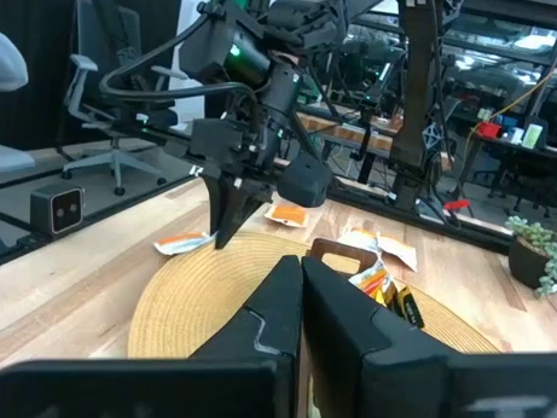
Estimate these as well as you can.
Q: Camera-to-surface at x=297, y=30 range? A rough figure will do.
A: 38 cm.
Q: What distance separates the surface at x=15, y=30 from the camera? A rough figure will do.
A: 243 cm.
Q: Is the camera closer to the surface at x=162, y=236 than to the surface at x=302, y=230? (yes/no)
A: Yes.
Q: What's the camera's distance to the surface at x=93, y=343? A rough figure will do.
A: 30 cm.
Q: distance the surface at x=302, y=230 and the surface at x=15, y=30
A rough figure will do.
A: 274 cm.
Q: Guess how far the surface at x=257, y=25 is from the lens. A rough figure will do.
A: 38 cm.
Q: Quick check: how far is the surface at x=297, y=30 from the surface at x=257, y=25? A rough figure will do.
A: 4 cm.
